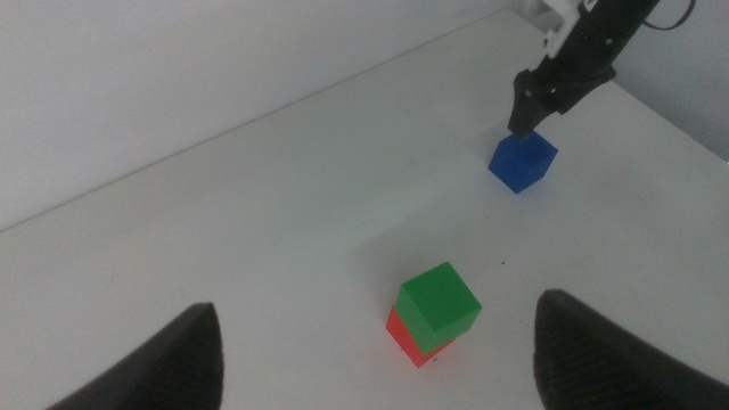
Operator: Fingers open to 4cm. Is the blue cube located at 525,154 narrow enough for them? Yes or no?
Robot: No.
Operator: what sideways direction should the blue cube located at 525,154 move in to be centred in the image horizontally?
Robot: left
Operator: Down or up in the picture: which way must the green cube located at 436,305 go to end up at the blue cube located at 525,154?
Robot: up
